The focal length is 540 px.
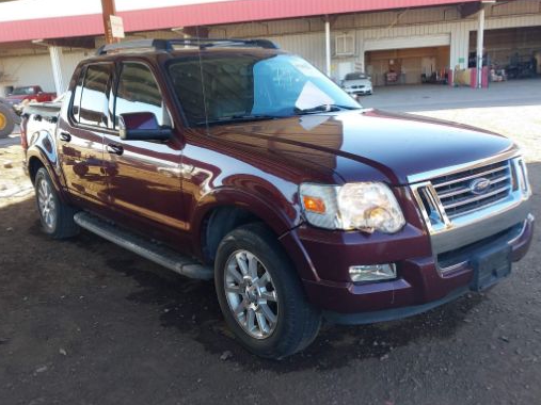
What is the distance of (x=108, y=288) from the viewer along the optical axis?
468 centimetres

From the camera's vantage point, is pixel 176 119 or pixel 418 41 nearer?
pixel 176 119

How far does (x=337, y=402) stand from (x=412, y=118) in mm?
2198

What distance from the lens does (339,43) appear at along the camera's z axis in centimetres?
3559

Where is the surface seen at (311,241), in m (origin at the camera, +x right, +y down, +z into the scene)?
(0.22, 0.21, 2.92)

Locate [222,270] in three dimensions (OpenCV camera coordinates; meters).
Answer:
(-0.31, 0.44, 3.52)

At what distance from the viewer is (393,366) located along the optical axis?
328cm

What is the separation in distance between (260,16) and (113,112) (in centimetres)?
2681

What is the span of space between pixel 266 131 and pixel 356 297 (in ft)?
4.40

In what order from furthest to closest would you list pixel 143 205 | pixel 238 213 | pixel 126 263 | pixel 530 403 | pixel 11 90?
pixel 11 90
pixel 126 263
pixel 143 205
pixel 238 213
pixel 530 403

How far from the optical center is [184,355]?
11.5ft

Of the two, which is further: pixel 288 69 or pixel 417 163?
pixel 288 69

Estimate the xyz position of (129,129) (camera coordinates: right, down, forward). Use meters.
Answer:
(-0.95, -0.49, 3.64)

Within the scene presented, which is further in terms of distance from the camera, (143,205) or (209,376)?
(143,205)

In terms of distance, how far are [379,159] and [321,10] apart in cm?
2860

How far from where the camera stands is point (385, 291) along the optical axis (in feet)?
9.45

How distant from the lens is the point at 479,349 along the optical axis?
342cm

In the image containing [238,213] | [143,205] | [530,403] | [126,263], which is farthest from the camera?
[126,263]

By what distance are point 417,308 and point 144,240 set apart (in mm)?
2463

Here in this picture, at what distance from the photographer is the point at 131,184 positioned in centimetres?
430

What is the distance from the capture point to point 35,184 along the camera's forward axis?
20.6ft

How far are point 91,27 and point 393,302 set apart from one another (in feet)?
101

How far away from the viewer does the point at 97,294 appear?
4.56 m
